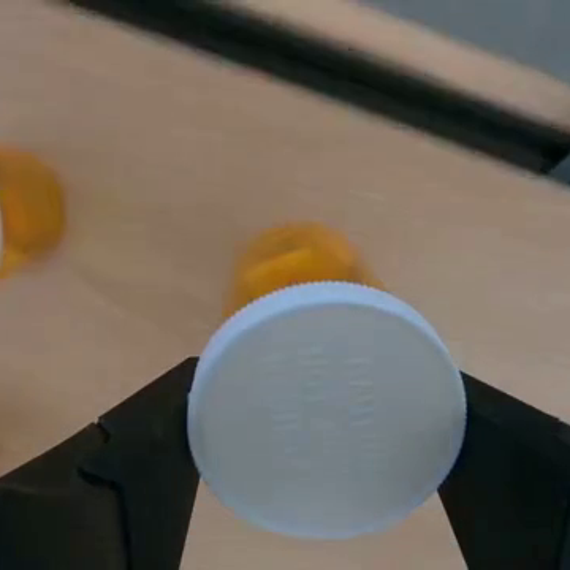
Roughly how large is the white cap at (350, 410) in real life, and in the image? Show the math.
Actual size ≈ 4.3 cm
Endpoints: (189, 410), (464, 410)
Size in the image = 464 - 189 = 275 px
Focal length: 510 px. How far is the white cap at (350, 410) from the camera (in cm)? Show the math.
Distance from the camera = focal length × actual size / size in the image = 510 × 4.3 / 275 = 8.0 cm
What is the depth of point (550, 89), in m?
0.204
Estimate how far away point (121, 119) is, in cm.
15.8
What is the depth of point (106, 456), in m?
0.063
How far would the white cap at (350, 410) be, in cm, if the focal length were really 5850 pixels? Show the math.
Distance from the camera = focal length × actual size / size in the image = 5850 × 4.3 / 275 = 91.5 cm
